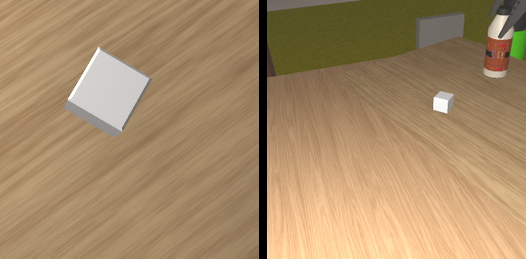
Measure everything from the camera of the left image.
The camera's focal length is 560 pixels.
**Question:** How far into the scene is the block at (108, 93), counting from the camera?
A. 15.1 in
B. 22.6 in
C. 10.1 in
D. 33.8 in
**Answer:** C.

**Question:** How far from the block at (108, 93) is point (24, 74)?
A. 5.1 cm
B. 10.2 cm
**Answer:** A.

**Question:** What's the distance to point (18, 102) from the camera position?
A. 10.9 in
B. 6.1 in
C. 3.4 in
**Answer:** A.

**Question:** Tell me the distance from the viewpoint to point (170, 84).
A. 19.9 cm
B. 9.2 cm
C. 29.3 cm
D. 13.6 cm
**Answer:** C.

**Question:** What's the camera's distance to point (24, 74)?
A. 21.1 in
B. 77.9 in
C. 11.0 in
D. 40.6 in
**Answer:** C.

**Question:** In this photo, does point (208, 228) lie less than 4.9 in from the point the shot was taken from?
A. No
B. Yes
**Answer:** A.

